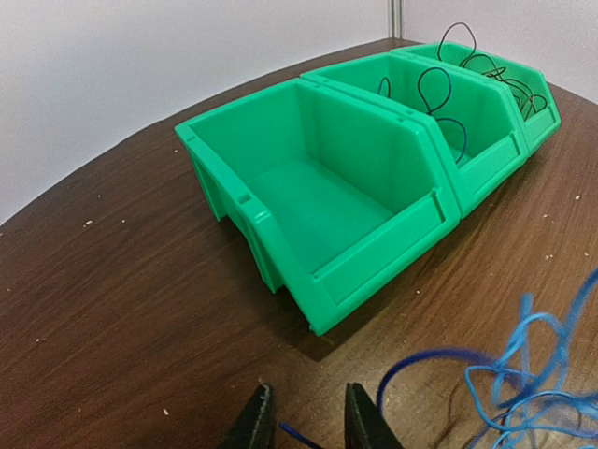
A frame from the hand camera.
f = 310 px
(1) From this vantage point, how far off is the green plastic end bin at column 333, row 186?
Solution: 0.265 m
(2) Up or down from the gripper's aim in the wrist cam: how far to the green plastic end bin at column 333, row 186?
Solution: Up 0.014 m
(3) How far apart sideways are the gripper tips and the green plastic end bin at column 333, row 186, and in what direction?
Solution: Right 0.020 m
